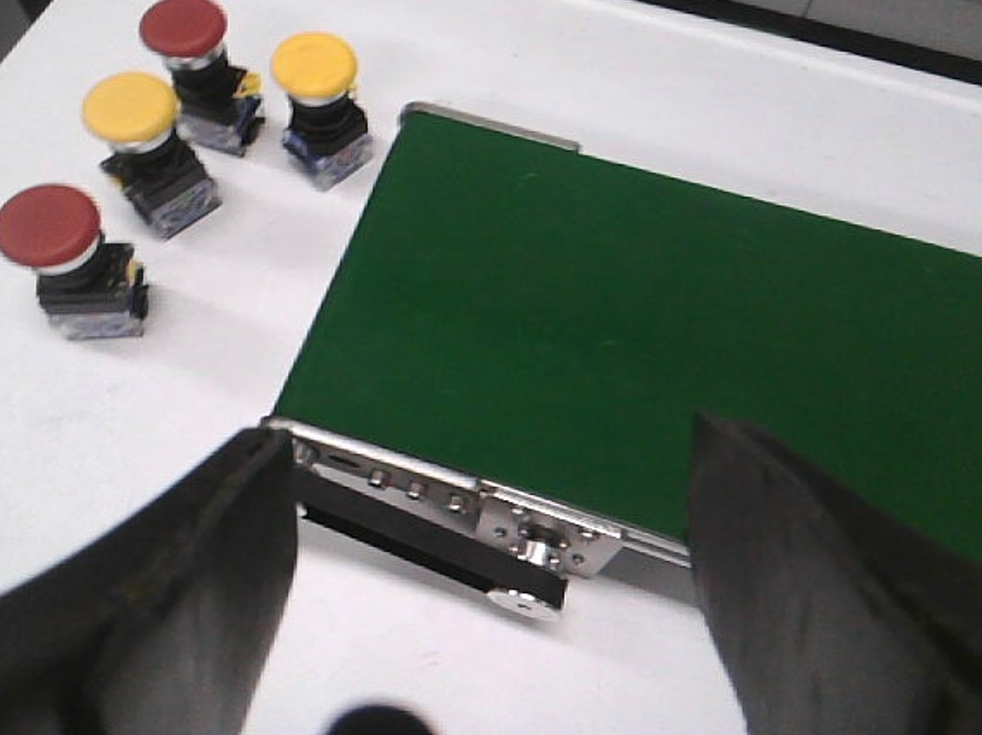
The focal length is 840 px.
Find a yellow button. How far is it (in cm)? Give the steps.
Position in the image: (132, 106)
Opposite edges: (83, 108), (176, 108)
Size in the image = 176 - 83 = 93 px
Real size ≈ 3.7 cm
Depth = focal length * real size / size in the image = 840 * 3.7 / 93 = 33.4 cm
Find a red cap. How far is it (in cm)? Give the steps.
Position in the image: (182, 26)
Opposite edges: (140, 26), (226, 26)
Size in the image = 226 - 140 = 86 px
Real size ≈ 3.8 cm
Depth = focal length * real size / size in the image = 840 * 3.8 / 86 = 37.1 cm
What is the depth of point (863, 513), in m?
0.09
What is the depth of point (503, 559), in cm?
29.5
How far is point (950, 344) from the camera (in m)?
0.33
